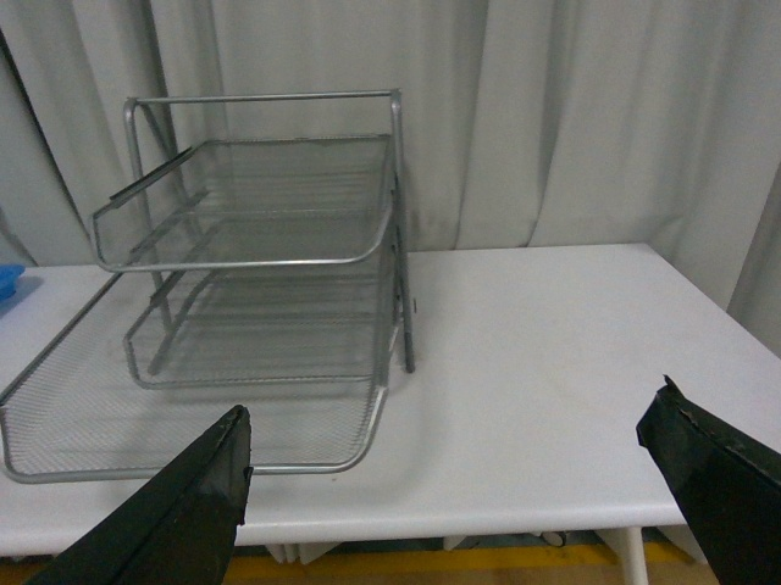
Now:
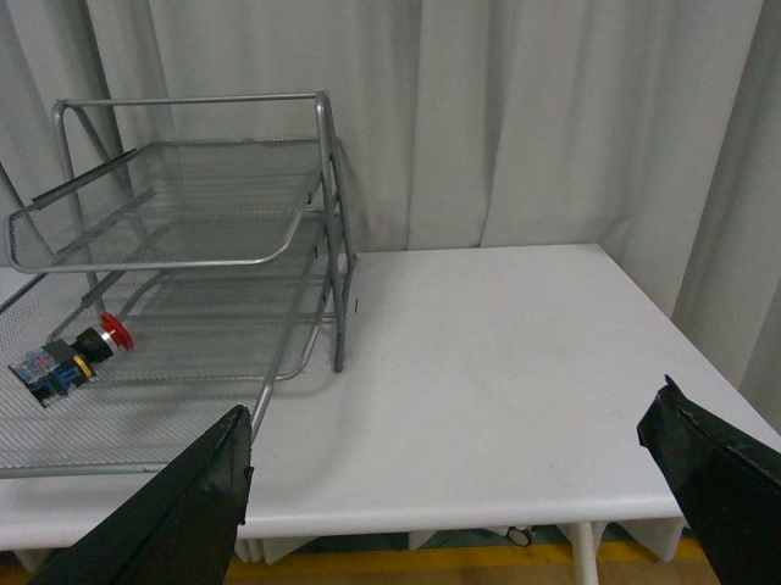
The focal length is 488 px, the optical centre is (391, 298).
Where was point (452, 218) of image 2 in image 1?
[502, 217]
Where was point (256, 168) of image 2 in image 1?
[309, 166]
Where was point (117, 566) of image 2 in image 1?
on the gripper
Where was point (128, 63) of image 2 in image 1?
[187, 62]
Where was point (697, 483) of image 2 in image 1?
on the gripper
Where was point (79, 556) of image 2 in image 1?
on the gripper
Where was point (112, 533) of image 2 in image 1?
on the gripper
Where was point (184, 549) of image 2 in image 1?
on the gripper
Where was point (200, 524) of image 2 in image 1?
on the gripper
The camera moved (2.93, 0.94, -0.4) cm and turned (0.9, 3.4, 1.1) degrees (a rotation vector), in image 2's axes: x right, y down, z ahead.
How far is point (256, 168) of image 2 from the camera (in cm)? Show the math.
Same point in image 1: (309, 166)
Lens distortion: small
Corrected for the turn = (309, 166) rotated by (-0.9, -3.4, -1.1) degrees = (277, 175)
Parallax in x = 277 − 256 = 21 px
Pixels from centre = 277 − 391 = -114 px
Depth = (focal length × move right − pixels from centre × move ahead) / parallax = (488 × 2.93 − (-114) × (-0.4)) / 21 = (1429.84 − 45.6) / 21 = 1384.24 / 21 = 65.9 cm
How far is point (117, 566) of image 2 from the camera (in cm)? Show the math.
Same point in image 1: it moves with the camera, so can't triangulate
Depth by eye ≈ 6.1 cm
